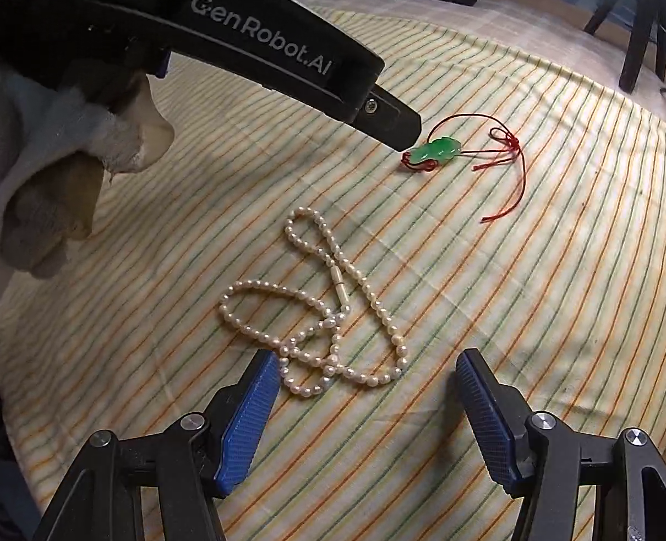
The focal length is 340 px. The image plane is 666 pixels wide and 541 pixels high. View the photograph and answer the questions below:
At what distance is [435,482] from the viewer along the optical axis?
101mm

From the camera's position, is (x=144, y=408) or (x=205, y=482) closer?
(x=205, y=482)

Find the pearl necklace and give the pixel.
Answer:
(320, 314)

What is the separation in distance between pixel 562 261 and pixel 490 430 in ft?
0.30

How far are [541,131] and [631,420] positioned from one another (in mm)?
166

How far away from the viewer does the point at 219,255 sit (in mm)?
161

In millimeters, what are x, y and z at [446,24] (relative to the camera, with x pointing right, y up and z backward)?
(99, 229, -241)

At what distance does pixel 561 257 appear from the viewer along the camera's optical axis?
127mm

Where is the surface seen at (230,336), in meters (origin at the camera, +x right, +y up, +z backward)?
(-0.045, -0.029, -0.142)

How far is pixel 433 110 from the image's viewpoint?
0.18 m

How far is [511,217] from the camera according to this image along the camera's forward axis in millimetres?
140

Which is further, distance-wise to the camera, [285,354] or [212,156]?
[212,156]

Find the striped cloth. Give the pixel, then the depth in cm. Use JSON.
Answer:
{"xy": [540, 287], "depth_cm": 12.4}

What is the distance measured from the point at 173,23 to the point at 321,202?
0.12 metres

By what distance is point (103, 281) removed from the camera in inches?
6.70

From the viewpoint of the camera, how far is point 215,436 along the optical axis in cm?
7.3

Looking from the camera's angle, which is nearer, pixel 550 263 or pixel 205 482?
pixel 205 482

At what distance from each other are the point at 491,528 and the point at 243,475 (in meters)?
0.09

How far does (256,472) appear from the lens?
114mm
